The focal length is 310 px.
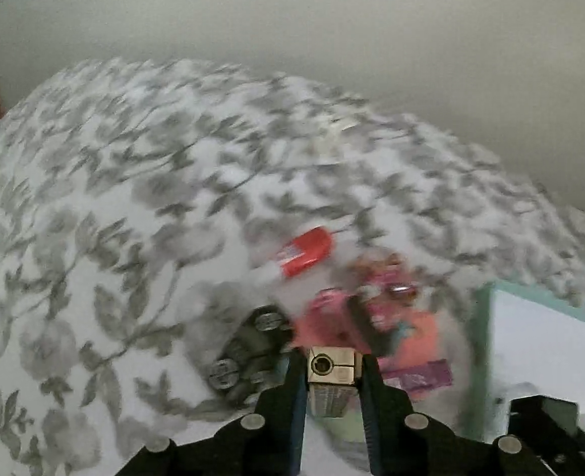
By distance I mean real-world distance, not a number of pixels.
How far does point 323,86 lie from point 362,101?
2.58 inches

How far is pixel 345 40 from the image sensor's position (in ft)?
1.34

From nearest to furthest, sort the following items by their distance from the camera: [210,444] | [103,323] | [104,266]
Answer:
[210,444] → [103,323] → [104,266]

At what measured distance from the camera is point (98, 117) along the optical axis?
375mm

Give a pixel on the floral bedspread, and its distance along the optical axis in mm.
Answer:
(79,241), 253 mm

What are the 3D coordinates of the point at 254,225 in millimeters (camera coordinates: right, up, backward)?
(-34, 12, -277)

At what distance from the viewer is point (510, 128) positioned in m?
0.39

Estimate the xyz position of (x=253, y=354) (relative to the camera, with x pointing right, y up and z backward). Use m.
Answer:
(-0.024, -0.069, -0.177)

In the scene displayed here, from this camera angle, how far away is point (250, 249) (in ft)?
0.86

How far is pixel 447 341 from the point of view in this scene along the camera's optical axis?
226mm

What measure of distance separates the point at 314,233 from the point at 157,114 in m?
0.29

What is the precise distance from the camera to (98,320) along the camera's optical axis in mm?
213

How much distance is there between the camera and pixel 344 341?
0.20 meters

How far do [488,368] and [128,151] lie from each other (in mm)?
429

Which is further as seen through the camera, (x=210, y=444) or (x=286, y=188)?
(x=286, y=188)

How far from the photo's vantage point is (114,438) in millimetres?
163

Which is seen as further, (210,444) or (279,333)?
(279,333)

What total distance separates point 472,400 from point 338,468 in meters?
0.12
